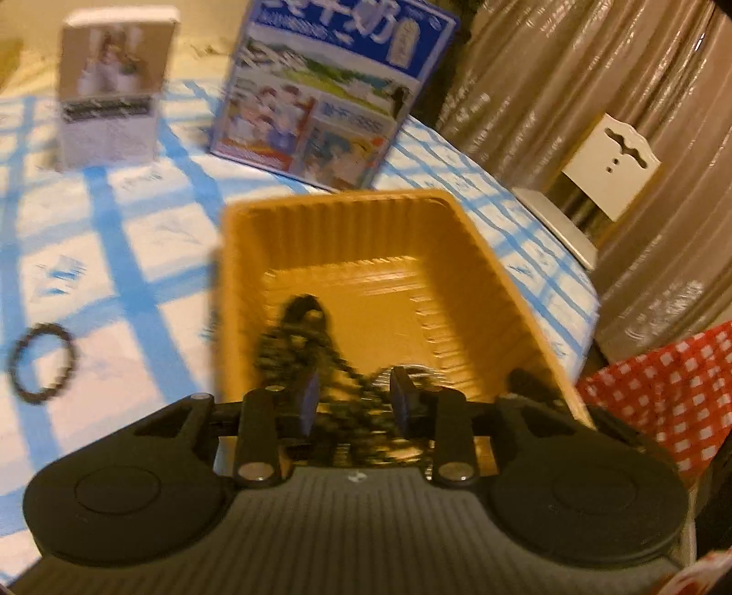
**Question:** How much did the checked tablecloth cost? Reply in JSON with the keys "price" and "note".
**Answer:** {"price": null, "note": "The photo can't show what the tablecloth cost."}

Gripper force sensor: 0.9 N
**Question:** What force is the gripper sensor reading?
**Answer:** It reads 0.9 N.

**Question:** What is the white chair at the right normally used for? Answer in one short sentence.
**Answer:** It is normally used for sitting on.

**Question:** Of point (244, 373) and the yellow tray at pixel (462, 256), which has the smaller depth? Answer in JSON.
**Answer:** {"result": "point (244, 373)"}

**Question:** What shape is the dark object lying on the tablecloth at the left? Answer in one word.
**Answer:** Ring

